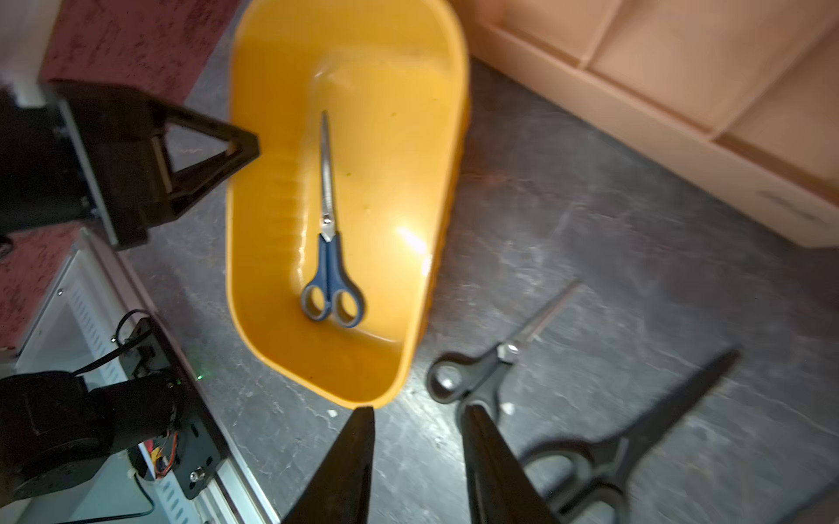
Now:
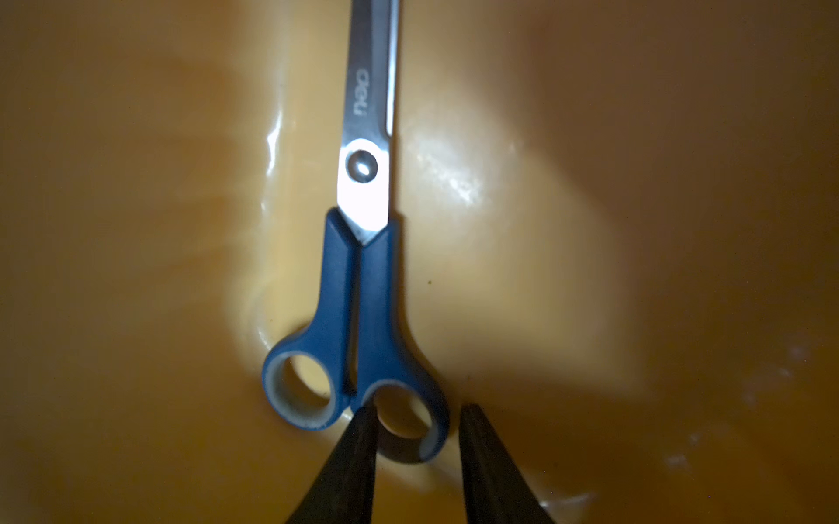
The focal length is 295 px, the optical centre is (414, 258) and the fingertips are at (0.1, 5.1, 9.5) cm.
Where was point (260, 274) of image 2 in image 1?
[302, 256]
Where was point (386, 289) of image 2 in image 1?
[337, 257]
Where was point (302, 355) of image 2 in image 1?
[314, 287]
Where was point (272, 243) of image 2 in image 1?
[305, 250]
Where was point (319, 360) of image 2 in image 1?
[319, 287]
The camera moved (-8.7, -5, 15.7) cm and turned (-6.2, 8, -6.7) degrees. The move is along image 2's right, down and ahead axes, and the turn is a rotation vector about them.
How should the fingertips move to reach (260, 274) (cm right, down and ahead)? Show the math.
Match in image 1: (302, 256)
Lens distortion: small
Without the rotation = (302, 256) rotated by (6.2, -8, 6.7) degrees = (254, 206)
Shift in y = 206 - 274 = -68 px
Pixels from centre = 206 - 258 = -52 px
Depth = (focal length × move down - pixels from centre × move ahead) / shift = (295 × (-5) - (-52) × 15.7) / (-68) = (-1475 - (-816.4)) / (-68) = -658.6 / (-68) = 9.7 cm
Right of the camera = (x - centre x) × depth / focal length = (260 - 414) × 9.7 / 295 = -5.1 cm
Down from the camera = (y - centre y) × depth / focal length = (274 - 258) × 9.7 / 295 = 0.5 cm
From the fingertips = (right, down, depth) - fingertips = (-5.1, 0.5, 9.7) - (0.1, 5.1, 9.5) = (-5.2, -4.6, 0.2) cm
Would the fingertips close on that exact spot? no
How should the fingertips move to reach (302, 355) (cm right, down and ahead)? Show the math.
Match in image 1: (314, 287)
Lens distortion: small
Without the rotation = (314, 287) rotated by (6.2, -8, 6.7) degrees = (265, 241)
Shift in y = 241 - 355 = -114 px
Pixels from centre = 241 - 258 = -17 px
Depth = (focal length × move down - pixels from centre × move ahead) / shift = (295 × (-5) - (-17) × 15.7) / (-114) = (-1475 - (-266.9)) / (-114) = -1208.1 / (-114) = 10.6 cm
Right of the camera ≈ -4.0 cm
Down from the camera ≈ 3.3 cm
From the fingertips = (right, down, depth) - fingertips = (-4.0, 3.3, 10.6) - (0.1, 5.1, 9.5) = (-4.1, -1.8, 1.1) cm
Would the fingertips close on that exact spot? no
